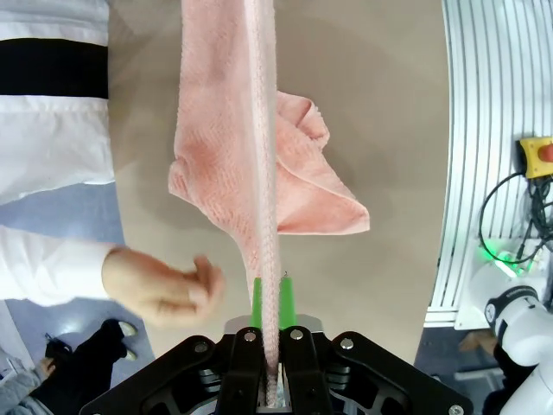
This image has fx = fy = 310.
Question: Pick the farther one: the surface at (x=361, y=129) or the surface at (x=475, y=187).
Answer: surface at (x=475, y=187)

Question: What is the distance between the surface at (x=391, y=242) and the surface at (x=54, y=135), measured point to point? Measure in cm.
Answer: 58.8

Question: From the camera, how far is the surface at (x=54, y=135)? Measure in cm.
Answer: 41.1

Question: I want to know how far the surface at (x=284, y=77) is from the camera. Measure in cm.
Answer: 45.0

